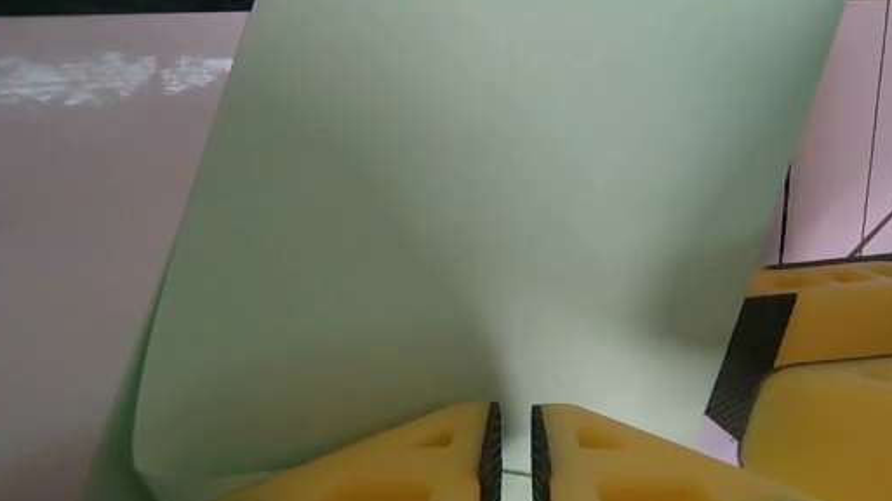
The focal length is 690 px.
Question: How far ahead of the fingertips, along the approach axis, is the green paper sheet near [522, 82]? [mm] Just the number.
Answer: 21

Question: which way in the cam pic up or down so the jaws face the green paper sheet
Answer: up

